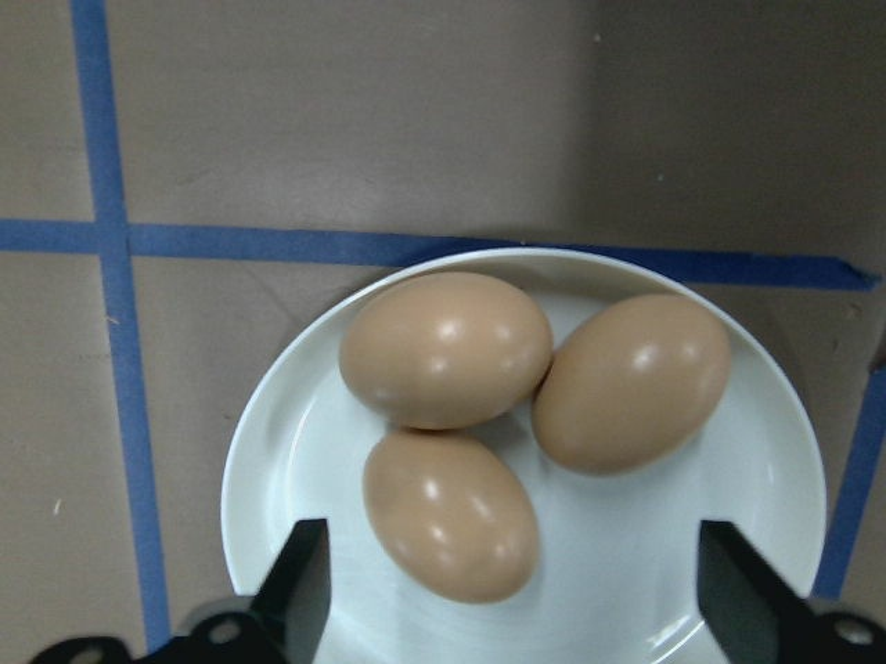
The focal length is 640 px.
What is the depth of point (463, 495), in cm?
17.1
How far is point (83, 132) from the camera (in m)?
0.183
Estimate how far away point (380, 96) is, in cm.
17.7
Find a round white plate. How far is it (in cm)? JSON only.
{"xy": [630, 554], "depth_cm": 21.1}
